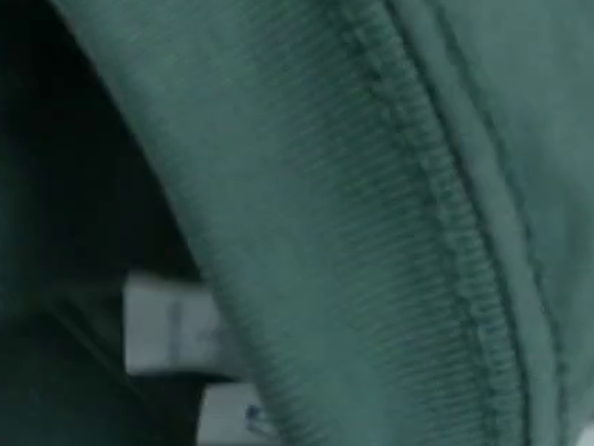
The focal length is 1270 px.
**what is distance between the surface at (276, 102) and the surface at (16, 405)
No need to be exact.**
Roughly 0.07 metres

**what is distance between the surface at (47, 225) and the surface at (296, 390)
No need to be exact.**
Roughly 0.06 metres

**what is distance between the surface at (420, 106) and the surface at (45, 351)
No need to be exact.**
Roughly 0.08 metres

